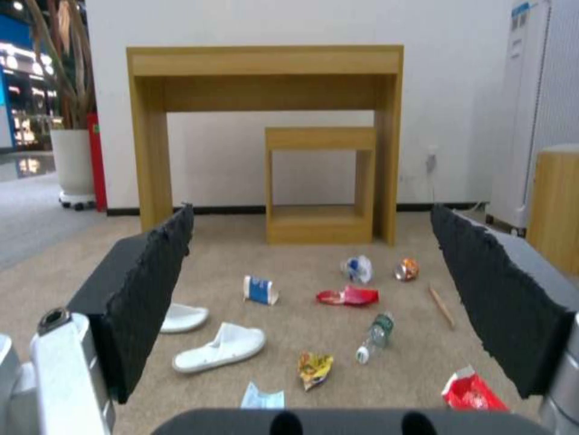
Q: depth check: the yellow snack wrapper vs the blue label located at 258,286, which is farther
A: The blue label is further.
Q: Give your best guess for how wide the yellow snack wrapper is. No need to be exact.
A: Just about 7 cm.
